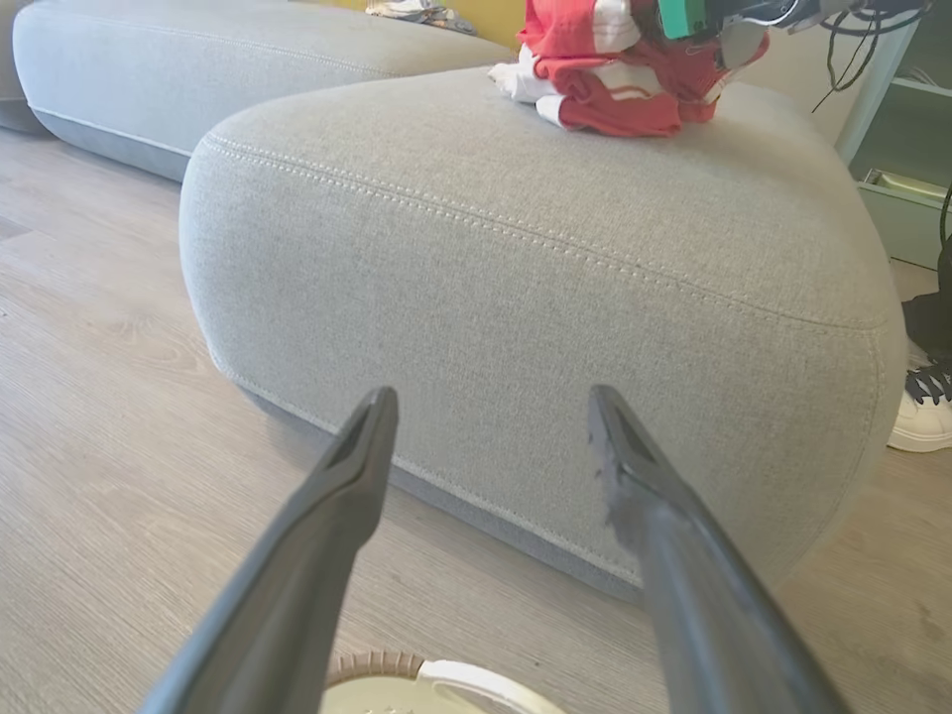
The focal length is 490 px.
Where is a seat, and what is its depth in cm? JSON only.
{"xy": [519, 298], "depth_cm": 29.0}
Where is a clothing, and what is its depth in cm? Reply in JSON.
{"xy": [629, 90], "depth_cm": 34.7}
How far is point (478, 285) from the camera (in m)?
0.298
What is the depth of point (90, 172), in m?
1.098
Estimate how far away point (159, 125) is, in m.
0.949
